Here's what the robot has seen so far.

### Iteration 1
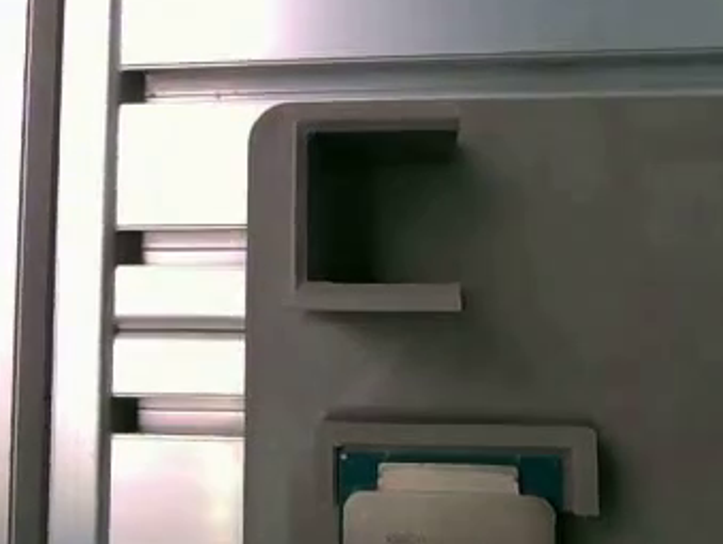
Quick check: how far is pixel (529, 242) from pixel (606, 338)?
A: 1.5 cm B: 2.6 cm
B: 2.6 cm

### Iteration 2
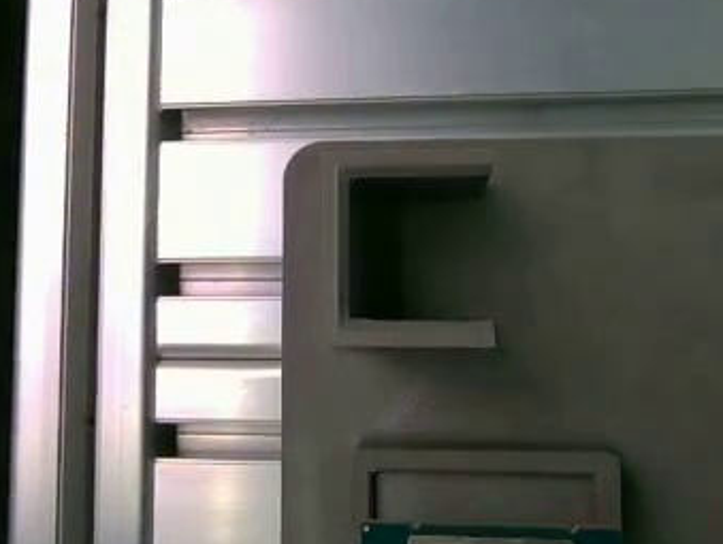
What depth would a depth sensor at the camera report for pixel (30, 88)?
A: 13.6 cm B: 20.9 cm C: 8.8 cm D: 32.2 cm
B: 20.9 cm
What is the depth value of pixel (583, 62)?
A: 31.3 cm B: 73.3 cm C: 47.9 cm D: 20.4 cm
D: 20.4 cm
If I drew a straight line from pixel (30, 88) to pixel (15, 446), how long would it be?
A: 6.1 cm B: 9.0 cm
B: 9.0 cm
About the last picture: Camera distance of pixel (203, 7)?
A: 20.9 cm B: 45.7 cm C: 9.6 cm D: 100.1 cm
A: 20.9 cm

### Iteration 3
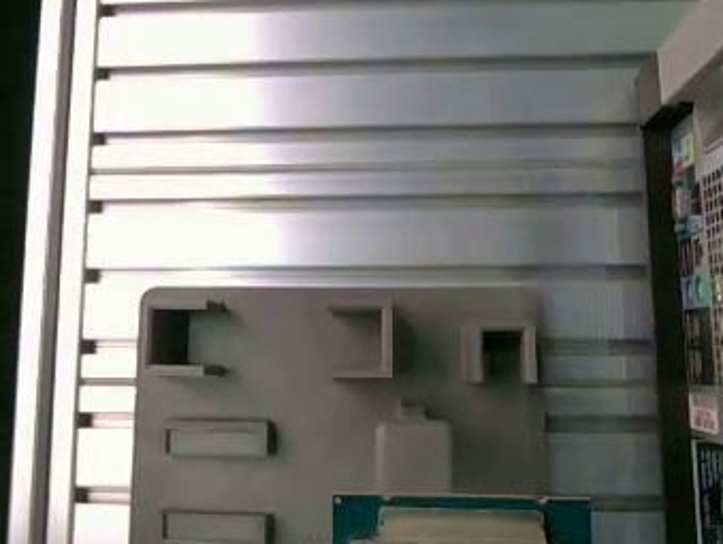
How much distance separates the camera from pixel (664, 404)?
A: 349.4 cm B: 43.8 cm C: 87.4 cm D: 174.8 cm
B: 43.8 cm
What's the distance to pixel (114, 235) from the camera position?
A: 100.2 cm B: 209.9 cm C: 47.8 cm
C: 47.8 cm
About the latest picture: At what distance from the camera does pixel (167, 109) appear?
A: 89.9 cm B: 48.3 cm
B: 48.3 cm
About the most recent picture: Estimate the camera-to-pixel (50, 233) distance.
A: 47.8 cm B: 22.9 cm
A: 47.8 cm

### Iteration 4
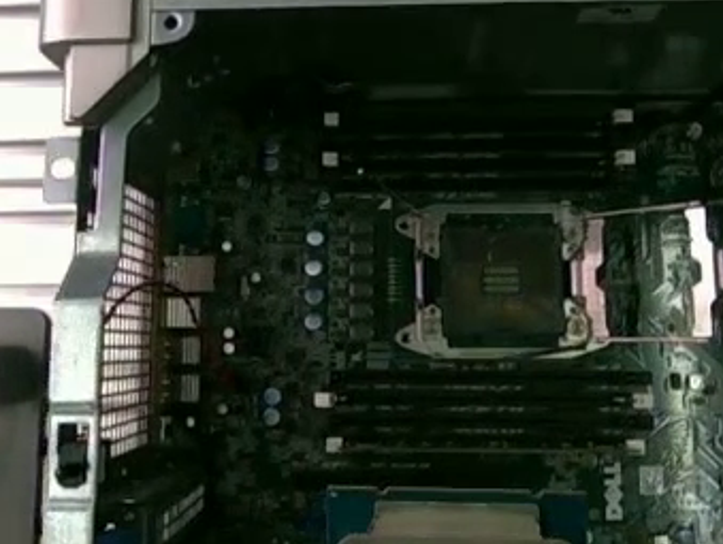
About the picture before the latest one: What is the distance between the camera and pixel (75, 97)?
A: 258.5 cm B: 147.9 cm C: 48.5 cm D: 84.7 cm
C: 48.5 cm
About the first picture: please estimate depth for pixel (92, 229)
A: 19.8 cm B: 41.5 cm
A: 19.8 cm
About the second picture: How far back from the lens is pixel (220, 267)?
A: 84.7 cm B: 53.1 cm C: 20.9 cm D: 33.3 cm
C: 20.9 cm
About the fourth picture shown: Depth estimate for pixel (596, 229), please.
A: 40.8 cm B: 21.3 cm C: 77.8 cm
A: 40.8 cm
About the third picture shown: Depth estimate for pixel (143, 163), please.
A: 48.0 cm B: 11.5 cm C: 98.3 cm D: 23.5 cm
A: 48.0 cm
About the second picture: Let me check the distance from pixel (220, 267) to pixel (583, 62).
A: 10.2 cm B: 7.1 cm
A: 10.2 cm
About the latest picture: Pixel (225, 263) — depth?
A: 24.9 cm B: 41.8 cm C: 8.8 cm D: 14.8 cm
B: 41.8 cm
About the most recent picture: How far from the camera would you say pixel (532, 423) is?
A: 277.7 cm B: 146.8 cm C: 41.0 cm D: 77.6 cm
C: 41.0 cm
